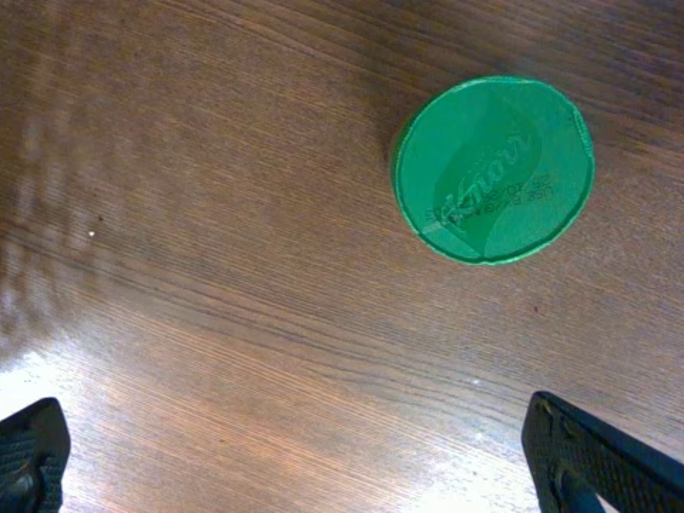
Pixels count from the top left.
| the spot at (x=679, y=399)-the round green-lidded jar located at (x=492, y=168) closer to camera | the round green-lidded jar located at (x=492, y=168) |
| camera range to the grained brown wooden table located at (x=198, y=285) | 274 mm |
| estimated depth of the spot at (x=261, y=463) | 304 mm |
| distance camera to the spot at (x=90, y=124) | 254 mm |
